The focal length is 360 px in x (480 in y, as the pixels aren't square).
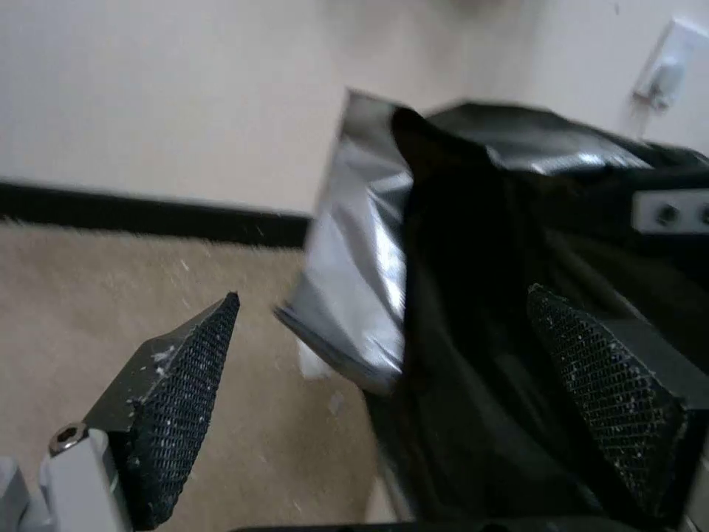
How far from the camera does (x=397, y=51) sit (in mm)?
507

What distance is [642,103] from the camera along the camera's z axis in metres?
0.61

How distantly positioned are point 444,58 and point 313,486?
1.524 feet

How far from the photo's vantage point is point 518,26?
520 millimetres

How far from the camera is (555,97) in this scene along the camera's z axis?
0.58 meters

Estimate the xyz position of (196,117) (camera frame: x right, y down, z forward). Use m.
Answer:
(-0.219, -0.160, 0.498)

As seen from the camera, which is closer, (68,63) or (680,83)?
(68,63)

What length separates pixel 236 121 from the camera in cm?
51.2

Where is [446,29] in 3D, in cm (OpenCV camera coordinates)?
(13.1, -25.6, 50.5)

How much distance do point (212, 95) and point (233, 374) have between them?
0.28 metres

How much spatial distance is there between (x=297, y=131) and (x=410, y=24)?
19.4 cm

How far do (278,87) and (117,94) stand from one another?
0.21m

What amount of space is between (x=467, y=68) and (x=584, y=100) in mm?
223

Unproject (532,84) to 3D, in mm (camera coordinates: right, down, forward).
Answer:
(285, -223, 568)

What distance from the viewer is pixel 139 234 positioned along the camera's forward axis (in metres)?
0.55

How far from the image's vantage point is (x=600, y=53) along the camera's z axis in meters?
0.56

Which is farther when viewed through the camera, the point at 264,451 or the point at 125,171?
the point at 125,171

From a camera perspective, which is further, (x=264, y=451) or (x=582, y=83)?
(x=582, y=83)

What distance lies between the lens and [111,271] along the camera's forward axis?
1.646 ft

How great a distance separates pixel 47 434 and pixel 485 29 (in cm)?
64.5

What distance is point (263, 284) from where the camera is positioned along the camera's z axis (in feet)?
1.83
